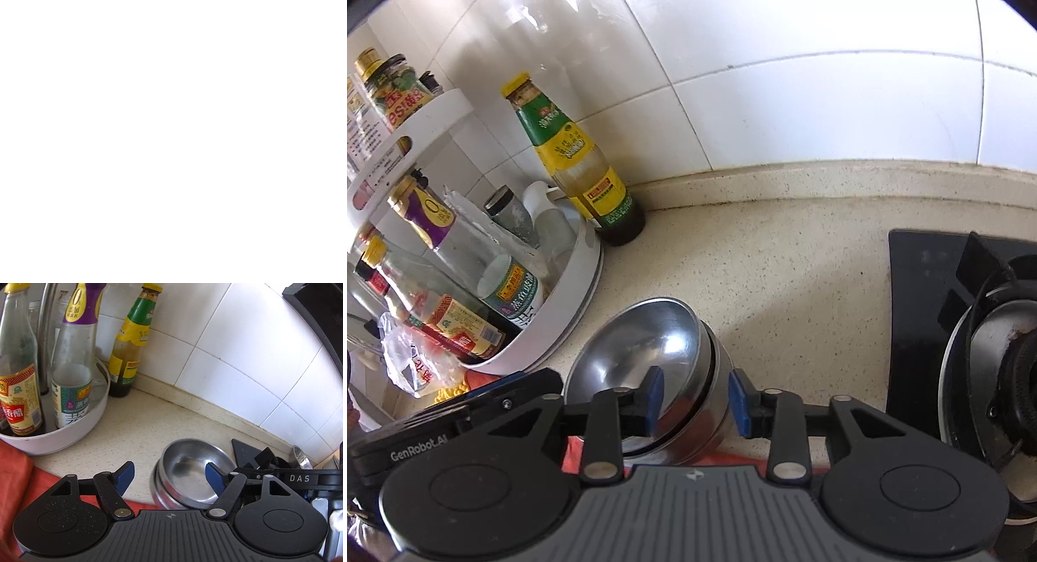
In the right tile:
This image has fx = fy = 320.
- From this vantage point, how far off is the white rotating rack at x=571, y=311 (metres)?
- About 0.369 m.
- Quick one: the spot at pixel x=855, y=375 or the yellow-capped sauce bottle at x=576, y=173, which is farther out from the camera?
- The yellow-capped sauce bottle at x=576, y=173.
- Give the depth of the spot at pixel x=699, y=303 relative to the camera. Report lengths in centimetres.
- About 32.9 cm.
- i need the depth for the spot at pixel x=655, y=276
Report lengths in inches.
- About 14.8 in.
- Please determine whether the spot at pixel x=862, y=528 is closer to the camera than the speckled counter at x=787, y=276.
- Yes.
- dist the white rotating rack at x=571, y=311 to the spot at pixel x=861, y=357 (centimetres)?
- About 31.6 cm.
